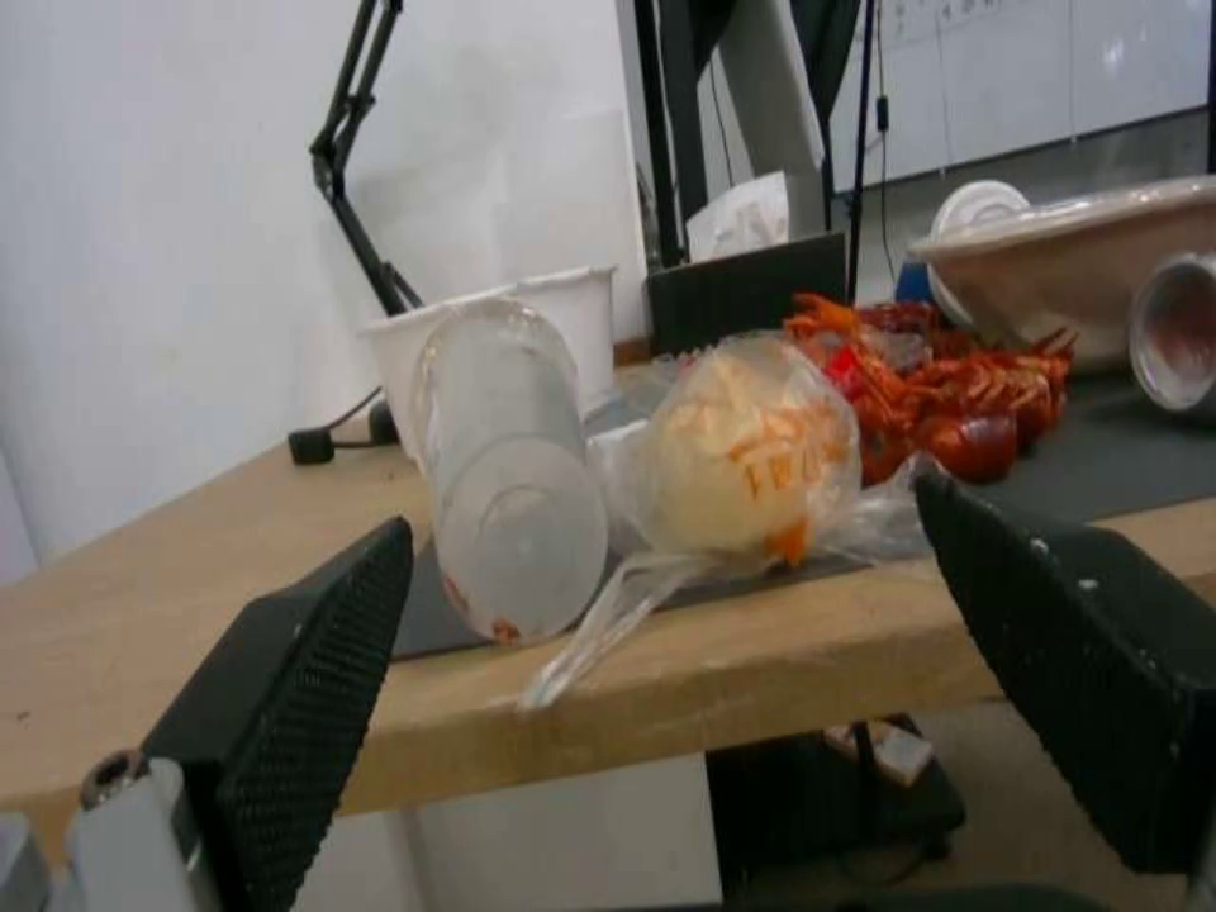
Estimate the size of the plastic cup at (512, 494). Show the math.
Real size ≈ 14.2 cm
Edges: (471, 303), (543, 637)
Size in pixels = sqrt((543 - 471)^2 + (637 - 303)^2) = 342 px
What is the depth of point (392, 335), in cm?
44.4
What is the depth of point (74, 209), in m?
0.787
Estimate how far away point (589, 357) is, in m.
0.486
